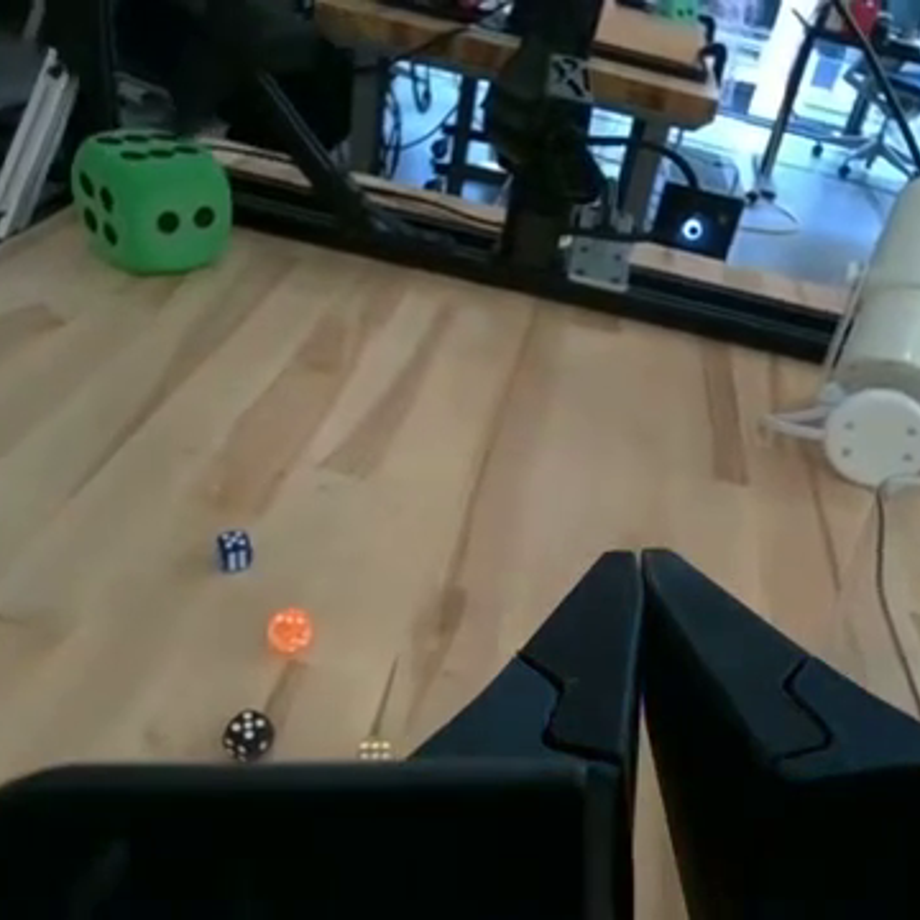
For someone facing the lens head-on, which arm, left or right, could reach the teal die at pixel (146, 177) without crossing their body?
Right

Suppose the image is cut down the middle and the two halves trade places. Would the blue die at pixel (231, 540) then sit in the right-hand half?
Yes

In a coordinate system for this image where y increases upward, would the teal die at pixel (146, 177) get a lower y value than the blue die at pixel (231, 540)?
No

